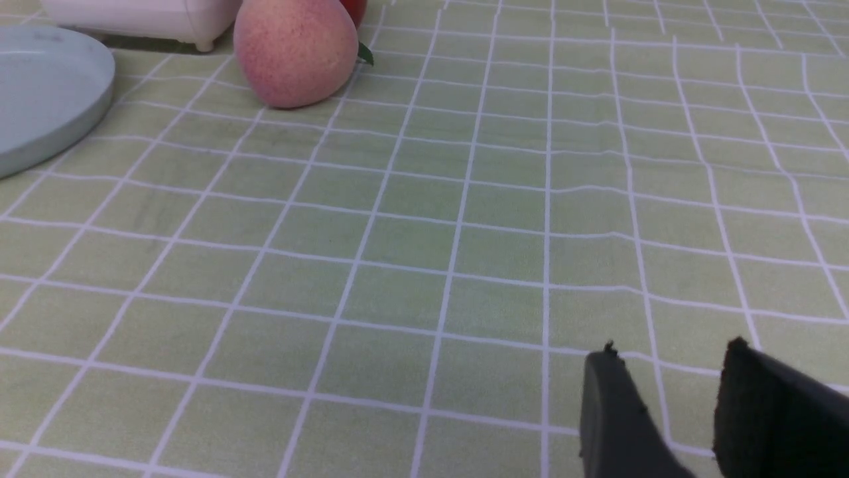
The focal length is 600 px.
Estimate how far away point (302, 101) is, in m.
0.402
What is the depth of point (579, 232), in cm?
32.5
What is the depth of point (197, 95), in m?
0.418
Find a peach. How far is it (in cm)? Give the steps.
Pixel: (296, 42)
Opposite edges: (235, 54), (357, 54)
Apparent size = 357 − 235 = 122 px
Physical size ≈ 7.7 cm
Distance from the camera = focal length × physical size / apparent size = 600 × 7.7 / 122 = 37.9 cm
